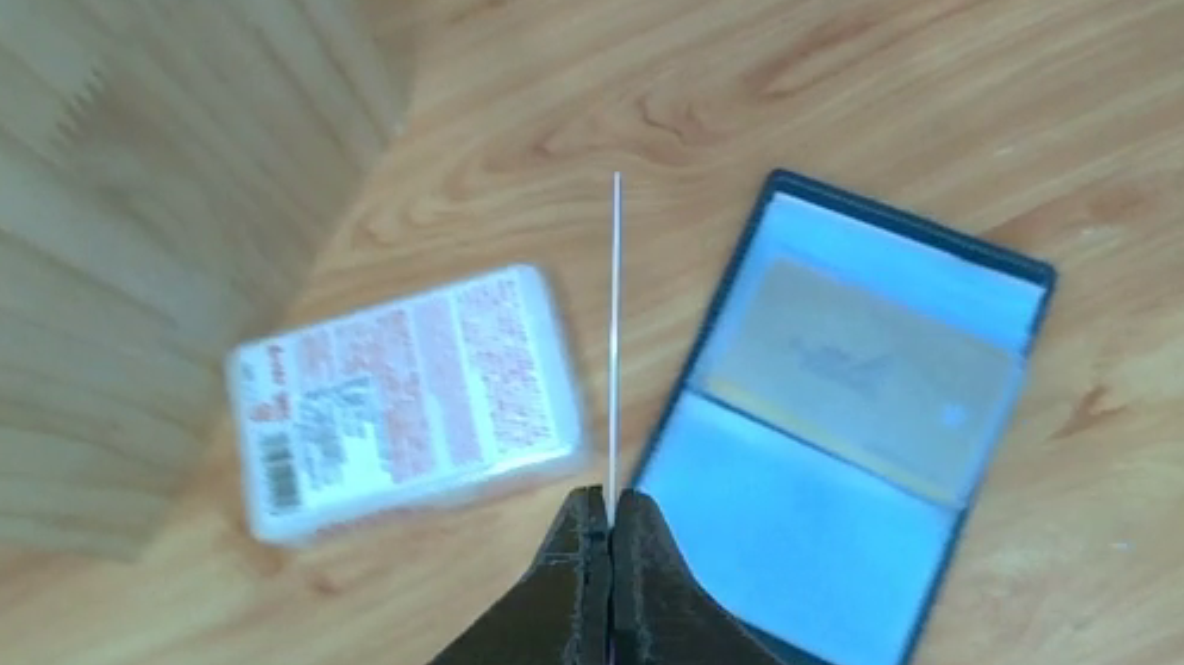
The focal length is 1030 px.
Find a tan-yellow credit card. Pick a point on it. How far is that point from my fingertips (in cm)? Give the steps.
Where the fingertips would meet: pixel (611, 513), depth ≈ 14.9 cm
Tan-yellow credit card: pixel (880, 382), depth ≈ 33.2 cm
Forward = object depth − fingertip depth = 33.2 − 14.9 = 18.3 cm
Right of the fingertips ≈ 8.5 cm
Down from the fingertips ≈ -2.1 cm
Total distance = √(forward² + right² + down²) = √(18.3² + 8.5² + (-2.1)²) = 20.3 cm
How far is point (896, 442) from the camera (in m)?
0.326
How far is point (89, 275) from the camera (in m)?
0.280
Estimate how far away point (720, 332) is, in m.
0.344
